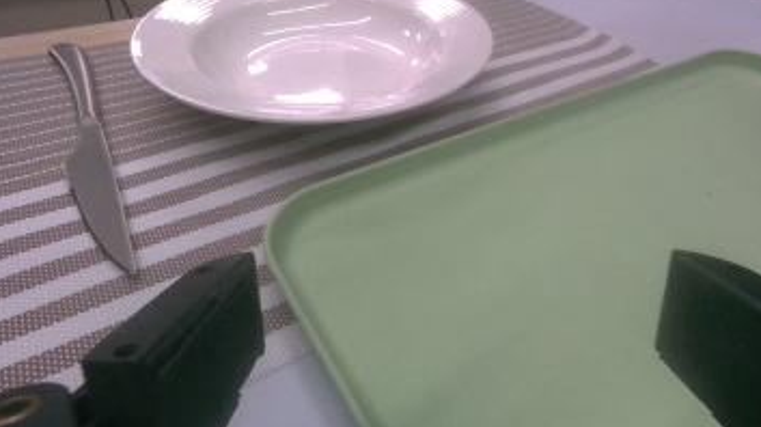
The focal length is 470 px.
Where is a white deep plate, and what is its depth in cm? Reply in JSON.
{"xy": [313, 50], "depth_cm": 32.1}
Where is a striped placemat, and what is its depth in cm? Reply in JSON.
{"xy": [22, 253], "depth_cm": 19.3}
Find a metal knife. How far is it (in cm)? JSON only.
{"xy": [95, 180], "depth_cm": 22.3}
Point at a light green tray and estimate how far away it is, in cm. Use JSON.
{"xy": [559, 233], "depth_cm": 21.8}
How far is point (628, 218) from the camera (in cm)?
22.8
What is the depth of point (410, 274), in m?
0.196
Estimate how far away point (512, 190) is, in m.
0.236
